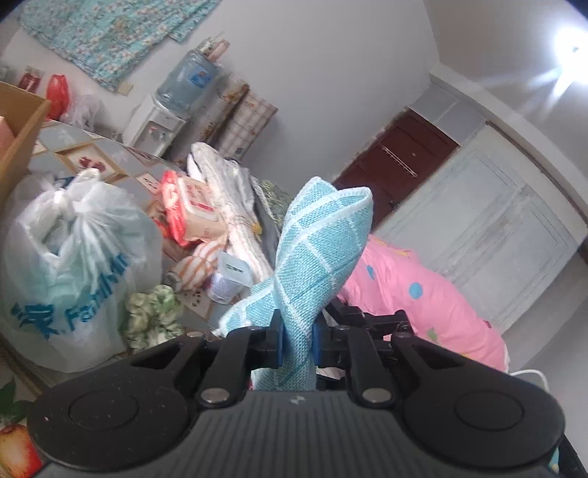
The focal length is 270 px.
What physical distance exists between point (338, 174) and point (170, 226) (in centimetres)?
281.8

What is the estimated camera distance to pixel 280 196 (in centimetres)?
82.0

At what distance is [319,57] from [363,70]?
53.5 centimetres

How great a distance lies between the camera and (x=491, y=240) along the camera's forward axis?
213.6 cm

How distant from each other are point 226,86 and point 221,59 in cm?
21.5

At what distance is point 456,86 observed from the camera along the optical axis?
2338mm

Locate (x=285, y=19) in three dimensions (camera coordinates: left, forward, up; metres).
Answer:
(0.091, 1.423, 1.625)

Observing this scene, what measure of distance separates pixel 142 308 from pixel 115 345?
4.8 cm

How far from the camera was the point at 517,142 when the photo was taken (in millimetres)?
2066

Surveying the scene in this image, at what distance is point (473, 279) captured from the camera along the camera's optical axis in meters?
2.184

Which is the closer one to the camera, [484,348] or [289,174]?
[484,348]

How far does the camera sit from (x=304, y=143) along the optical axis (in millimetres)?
2448

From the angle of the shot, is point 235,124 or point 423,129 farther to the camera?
point 423,129

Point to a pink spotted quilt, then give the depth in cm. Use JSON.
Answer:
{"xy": [411, 294], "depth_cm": 81.3}

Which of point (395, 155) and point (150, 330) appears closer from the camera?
point (150, 330)

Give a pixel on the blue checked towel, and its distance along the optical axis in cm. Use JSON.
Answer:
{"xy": [315, 257], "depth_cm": 12.1}

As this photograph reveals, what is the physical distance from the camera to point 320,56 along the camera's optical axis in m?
1.802

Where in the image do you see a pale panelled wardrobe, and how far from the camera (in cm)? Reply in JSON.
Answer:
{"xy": [488, 235], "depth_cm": 215.5}

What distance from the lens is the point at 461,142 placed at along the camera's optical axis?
2.399m

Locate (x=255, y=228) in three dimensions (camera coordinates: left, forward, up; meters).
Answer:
(0.095, 0.604, 0.049)

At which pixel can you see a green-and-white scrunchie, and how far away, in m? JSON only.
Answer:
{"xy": [154, 313], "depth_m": 0.248}

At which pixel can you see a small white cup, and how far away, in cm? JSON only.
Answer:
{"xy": [228, 279], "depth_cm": 39.1}

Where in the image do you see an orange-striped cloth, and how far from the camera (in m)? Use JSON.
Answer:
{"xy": [198, 265], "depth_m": 0.394}
